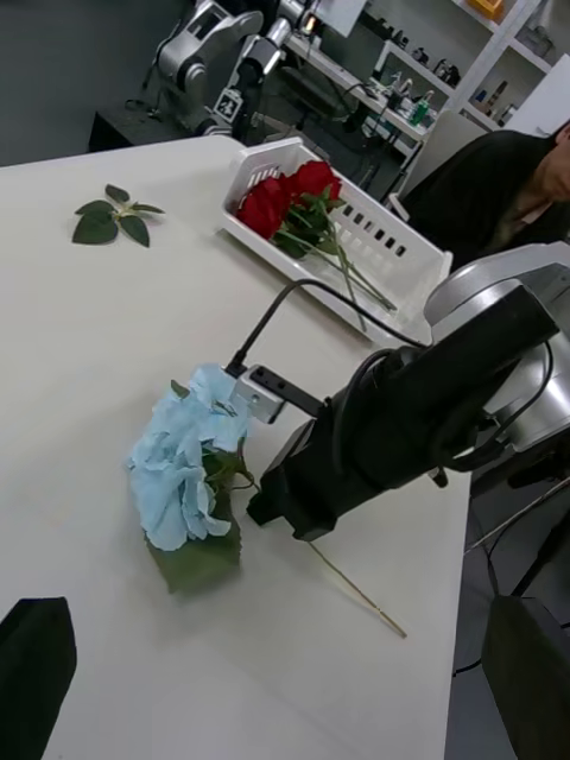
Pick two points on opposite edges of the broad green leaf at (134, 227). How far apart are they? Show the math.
Real span: about 4.8 cm
Edges: (123, 216), (148, 241)
Span in the image = sqrt((148 - 123)^2 + (241 - 216)^2) = 35 px
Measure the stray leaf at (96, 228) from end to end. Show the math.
Real span: about 5.1 cm
Edges: (76, 228), (116, 228)
Span in the image = 116 - 76 = 40 px
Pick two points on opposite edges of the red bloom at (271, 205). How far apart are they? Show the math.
Real span: about 6.3 cm
Edges: (250, 191), (285, 214)
Span in the image = sqrt((285 - 250)^2 + (214 - 191)^2) = 42 px
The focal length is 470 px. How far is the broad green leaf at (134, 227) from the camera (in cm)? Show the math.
Depth = focal length * real span / span in the image = 470 * 4.8 / 35 = 64.5 cm
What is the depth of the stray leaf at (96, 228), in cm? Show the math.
Depth = focal length * real span / span in the image = 470 * 5.1 / 40 = 59.9 cm
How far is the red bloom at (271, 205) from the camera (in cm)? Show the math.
Depth = focal length * real span / span in the image = 470 * 6.3 / 42 = 70.5 cm
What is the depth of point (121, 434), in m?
0.42
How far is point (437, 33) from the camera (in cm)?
463.4
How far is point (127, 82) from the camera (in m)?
2.97
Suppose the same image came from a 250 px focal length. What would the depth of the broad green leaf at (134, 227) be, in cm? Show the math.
Depth = focal length * real span / span in the image = 250 * 4.8 / 35 = 34.3 cm
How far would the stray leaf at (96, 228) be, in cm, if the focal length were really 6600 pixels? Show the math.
Depth = focal length * real span / span in the image = 6600 * 5.1 / 40 = 841.5 cm
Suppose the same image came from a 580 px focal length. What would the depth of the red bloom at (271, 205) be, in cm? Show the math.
Depth = focal length * real span / span in the image = 580 * 6.3 / 42 = 87.0 cm
